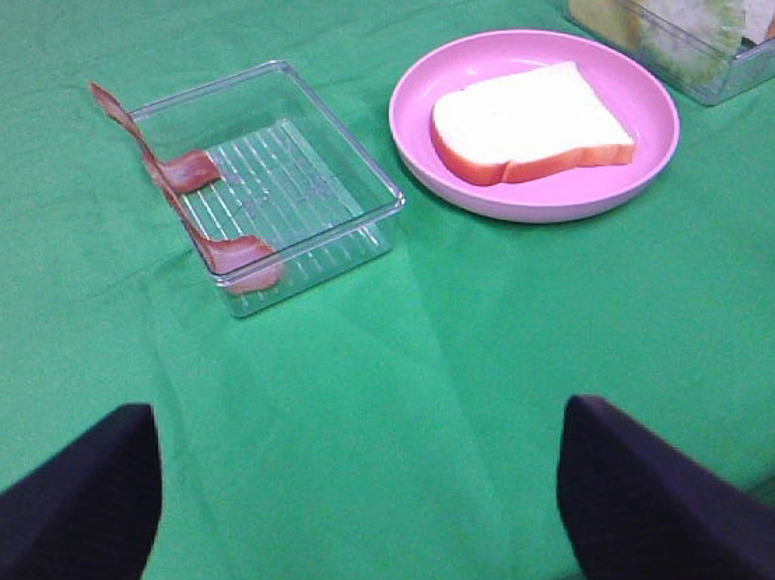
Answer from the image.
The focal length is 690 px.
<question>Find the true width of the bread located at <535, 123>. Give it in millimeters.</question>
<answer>I'd put it at 132 millimeters.</answer>
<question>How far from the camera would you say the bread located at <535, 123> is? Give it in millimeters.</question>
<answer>The depth is 515 millimeters.</answer>
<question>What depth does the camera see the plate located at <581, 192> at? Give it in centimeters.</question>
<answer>Depth: 49.7 centimeters.</answer>
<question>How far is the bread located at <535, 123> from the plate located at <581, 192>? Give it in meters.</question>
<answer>Roughly 0.063 meters in a straight line.</answer>
